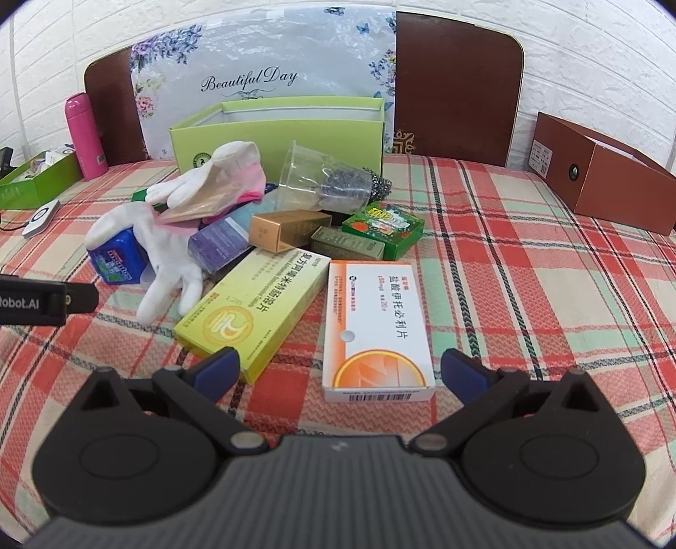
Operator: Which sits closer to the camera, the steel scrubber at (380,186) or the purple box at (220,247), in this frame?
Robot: The purple box.
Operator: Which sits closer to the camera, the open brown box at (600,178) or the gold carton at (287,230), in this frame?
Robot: The gold carton.
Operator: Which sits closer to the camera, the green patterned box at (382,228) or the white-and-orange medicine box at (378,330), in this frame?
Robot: The white-and-orange medicine box.
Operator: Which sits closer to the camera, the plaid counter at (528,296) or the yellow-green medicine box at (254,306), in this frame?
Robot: The yellow-green medicine box.
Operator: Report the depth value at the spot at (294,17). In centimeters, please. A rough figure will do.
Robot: It's roughly 36 centimeters from the lens.
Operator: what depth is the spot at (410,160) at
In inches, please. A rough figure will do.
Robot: I'd say 18 inches.
